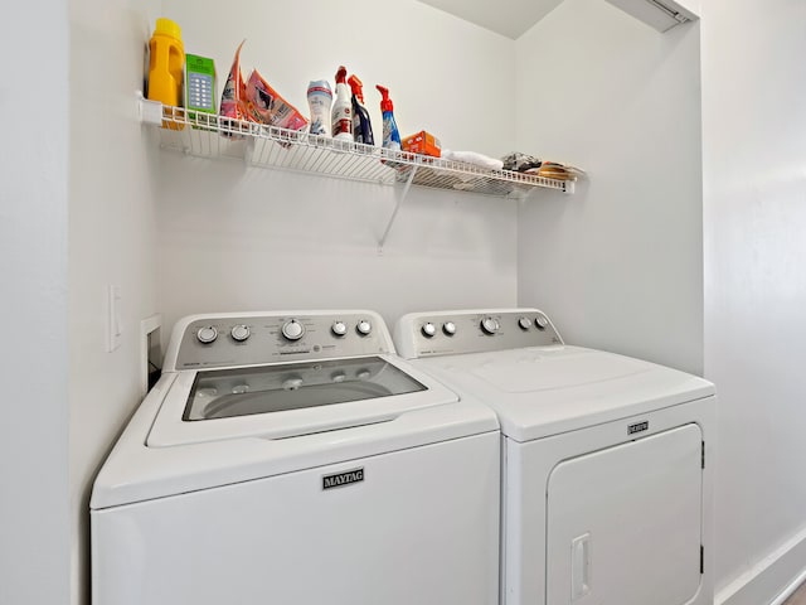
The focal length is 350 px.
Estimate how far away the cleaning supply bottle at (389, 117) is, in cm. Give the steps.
Edges: (385, 87), (392, 149)
Physical span ≈ 26.8 cm
Span in the image = sqrt((392 - 385)^2 + (149 - 87)^2) = 62 px
Distance = focal length * physical span / span in the image = 350 * 26.8 / 62 = 151.3 cm
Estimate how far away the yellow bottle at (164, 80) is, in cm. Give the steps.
Edges: (166, 18), (165, 127)
Physical span ≈ 34.7 cm
Span in the image = sqrt((166 - 165)^2 + (127 - 18)^2) = 109 px
Distance = focal length * physical span / span in the image = 350 * 34.7 / 109 = 111.4 cm
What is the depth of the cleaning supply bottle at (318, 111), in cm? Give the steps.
Edges: (320, 80), (320, 135)
Physical span ≈ 20.8 cm
Span in the image = 135 - 80 = 55 px
Distance = focal length * physical span / span in the image = 350 * 20.8 / 55 = 132.4 cm
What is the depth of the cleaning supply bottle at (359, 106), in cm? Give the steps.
Edges: (355, 75), (364, 144)
Physical span ≈ 27.5 cm
Span in the image = sqrt((364 - 355)^2 + (144 - 75)^2) = 70 px
Distance = focal length * physical span / span in the image = 350 * 27.5 / 70 = 137.5 cm
